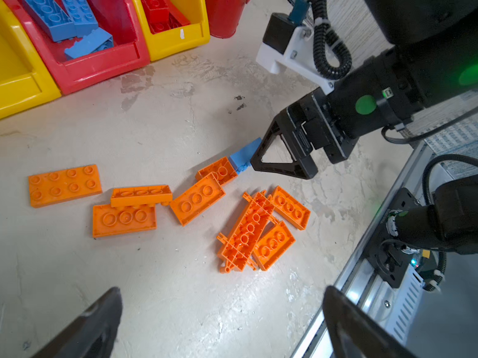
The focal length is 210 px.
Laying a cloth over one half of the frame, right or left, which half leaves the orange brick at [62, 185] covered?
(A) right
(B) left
B
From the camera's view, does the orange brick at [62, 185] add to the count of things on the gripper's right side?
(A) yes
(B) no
B
